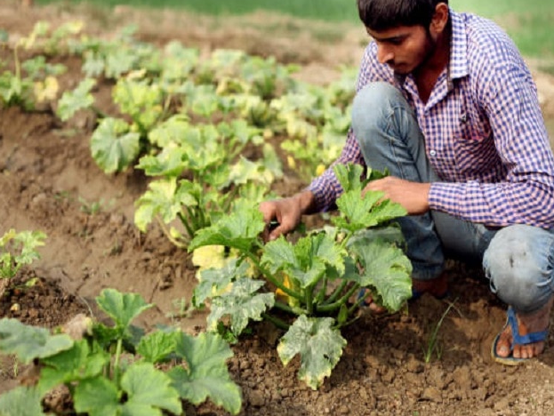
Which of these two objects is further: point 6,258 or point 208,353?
point 6,258

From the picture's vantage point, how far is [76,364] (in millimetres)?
2391

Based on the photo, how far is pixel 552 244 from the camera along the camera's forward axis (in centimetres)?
316

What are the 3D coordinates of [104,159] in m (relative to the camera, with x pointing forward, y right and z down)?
(4.76, -1.08, -0.30)

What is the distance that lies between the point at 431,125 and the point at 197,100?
2.28m

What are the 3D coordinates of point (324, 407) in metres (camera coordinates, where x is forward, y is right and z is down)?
(3.06, 0.19, 0.81)

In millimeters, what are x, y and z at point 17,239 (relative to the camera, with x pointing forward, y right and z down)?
(3984, -1363, 166)

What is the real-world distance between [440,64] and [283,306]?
1251 mm

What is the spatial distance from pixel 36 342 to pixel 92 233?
2.11 metres

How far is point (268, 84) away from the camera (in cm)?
601

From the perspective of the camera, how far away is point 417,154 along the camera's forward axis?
359 centimetres

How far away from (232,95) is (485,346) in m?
2.98

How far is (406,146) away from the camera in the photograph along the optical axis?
356 cm

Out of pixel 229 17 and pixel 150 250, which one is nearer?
pixel 150 250

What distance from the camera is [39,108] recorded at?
561cm

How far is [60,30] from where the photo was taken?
653 centimetres

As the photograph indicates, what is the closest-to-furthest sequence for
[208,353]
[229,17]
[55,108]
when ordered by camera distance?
[208,353] < [55,108] < [229,17]

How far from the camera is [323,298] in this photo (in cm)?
327

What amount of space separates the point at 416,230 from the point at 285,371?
0.94 meters

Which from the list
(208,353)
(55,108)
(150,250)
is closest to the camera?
(208,353)

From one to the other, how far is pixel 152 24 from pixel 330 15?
6.44 feet

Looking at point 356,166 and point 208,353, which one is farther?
point 356,166

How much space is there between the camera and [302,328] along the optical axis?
10.3 feet
